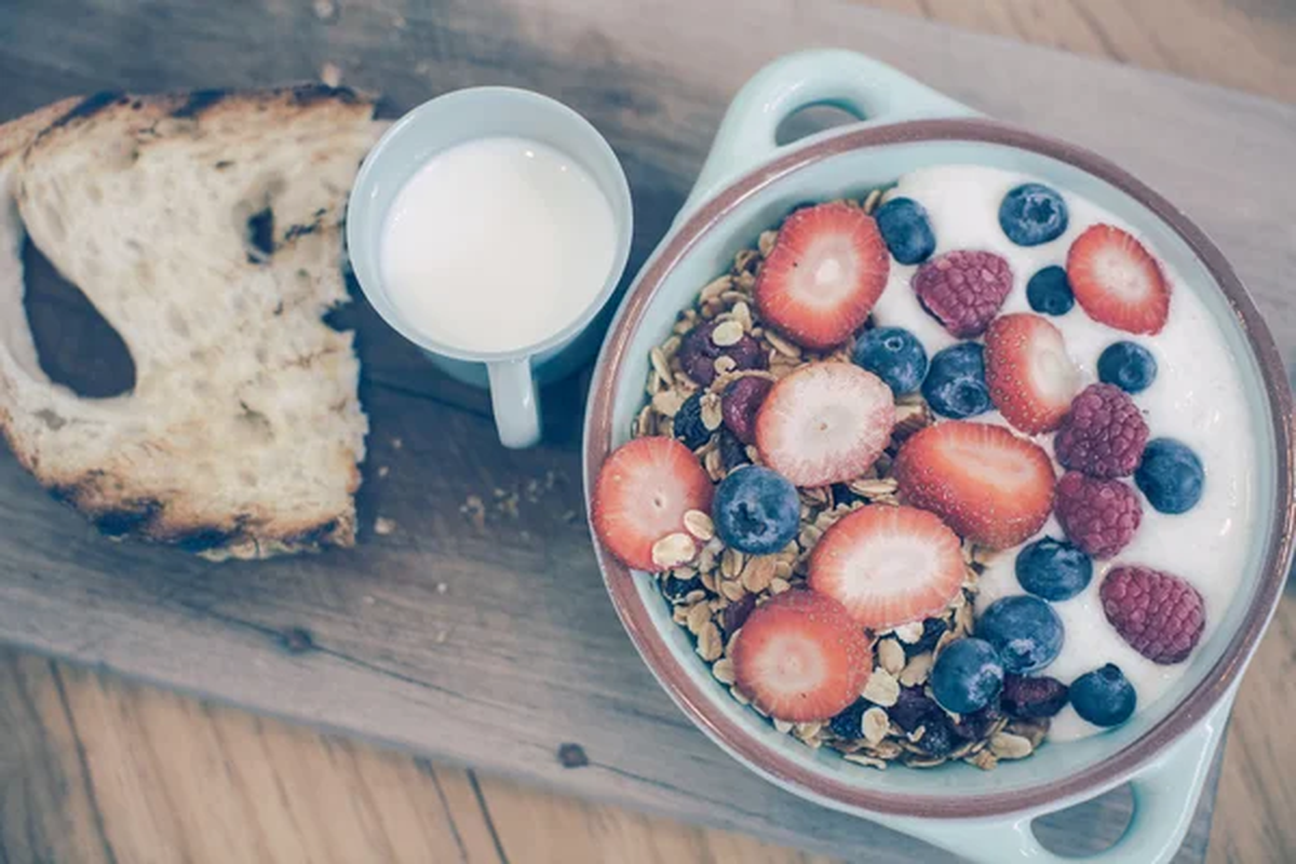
Estimate the raspberry at (1154, 612)'s real width, not how big it looks in the image.

Approx. 0.7 in.

Not the length, the width: how wide is the ceramic mug at (424, 147)?

Approx. 2.6 in.

Please estimate the real-world length of the sliced strawberry at (977, 480), taking its longest visible dimension.

Approx. 1.4 in.

What width must the gripper clear to close on the sliced strawberry at (977, 480)?

Approx. 1.0 in.

How wide is the blueberry at (757, 510), so I know how far to open the claw?

Approx. 0.7 in.

Can you tell how far the sliced strawberry at (977, 480) is from the camera?

Approx. 14.2 in.

